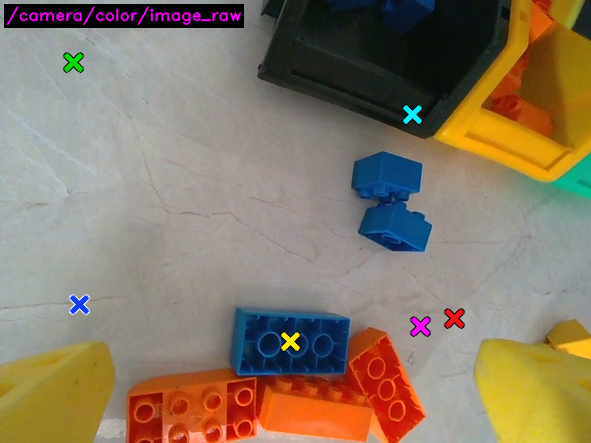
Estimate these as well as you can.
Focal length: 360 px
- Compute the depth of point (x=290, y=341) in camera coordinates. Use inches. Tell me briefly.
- 8.1 in from the camera.
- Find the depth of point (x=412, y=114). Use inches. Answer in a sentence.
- It's about 8.8 in away.
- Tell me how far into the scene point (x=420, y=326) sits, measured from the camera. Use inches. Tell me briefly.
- Somewhere near 10.2 in.
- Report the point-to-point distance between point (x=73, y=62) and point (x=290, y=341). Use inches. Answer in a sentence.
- I'd say 7.4 in.
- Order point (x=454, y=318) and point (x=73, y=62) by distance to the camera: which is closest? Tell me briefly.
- Should be point (x=73, y=62).
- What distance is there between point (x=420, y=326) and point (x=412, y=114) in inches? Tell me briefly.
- ~5.8 in
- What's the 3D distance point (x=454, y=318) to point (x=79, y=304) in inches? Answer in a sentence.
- My estimate is 9.8 in.
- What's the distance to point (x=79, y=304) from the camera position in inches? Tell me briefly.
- Maybe 7.0 in.
